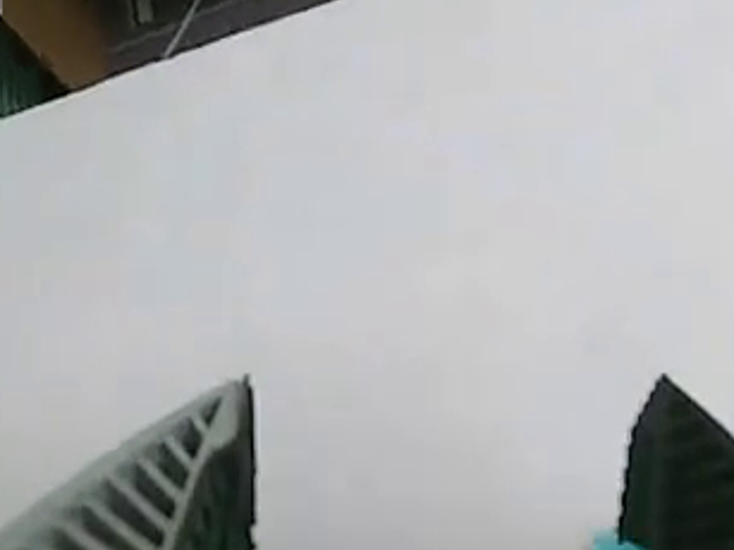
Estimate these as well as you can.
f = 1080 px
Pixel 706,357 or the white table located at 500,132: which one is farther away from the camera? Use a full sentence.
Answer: For pixel 706,357 versus the white table located at 500,132, the deeper object is the white table located at 500,132.
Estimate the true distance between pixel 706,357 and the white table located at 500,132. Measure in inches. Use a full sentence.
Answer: distance from pixel 706,357 to the white table located at 500,132 is roughly 4.6in
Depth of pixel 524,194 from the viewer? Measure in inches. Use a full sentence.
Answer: Seen from the camera, pixel 524,194 lies at a depth of 16.4in.
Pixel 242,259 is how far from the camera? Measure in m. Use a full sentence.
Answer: The z-distance from the camera to pixel 242,259 is 0.440m.
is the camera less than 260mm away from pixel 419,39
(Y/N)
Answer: N
